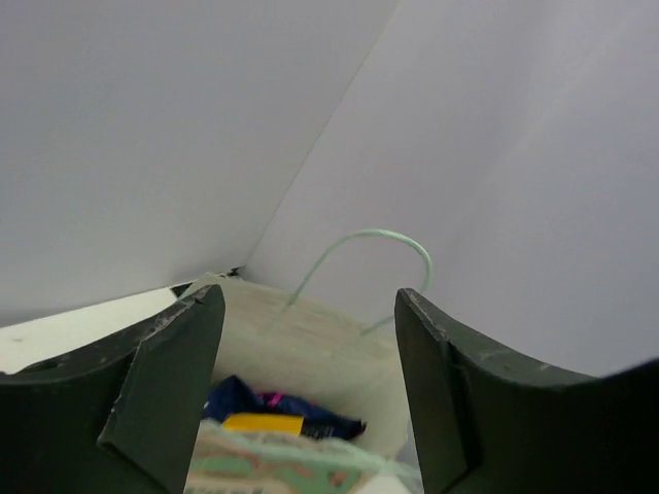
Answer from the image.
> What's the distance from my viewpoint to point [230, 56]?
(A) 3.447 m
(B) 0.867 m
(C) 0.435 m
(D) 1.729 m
(C) 0.435 m
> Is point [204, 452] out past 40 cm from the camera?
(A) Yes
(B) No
(B) No
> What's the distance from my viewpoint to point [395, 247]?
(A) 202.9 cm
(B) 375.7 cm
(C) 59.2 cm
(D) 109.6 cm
(C) 59.2 cm
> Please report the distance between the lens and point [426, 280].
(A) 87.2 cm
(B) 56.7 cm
(B) 56.7 cm
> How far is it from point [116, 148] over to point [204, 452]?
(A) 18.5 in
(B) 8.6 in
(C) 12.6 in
(C) 12.6 in
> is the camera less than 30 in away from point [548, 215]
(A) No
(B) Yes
(B) Yes
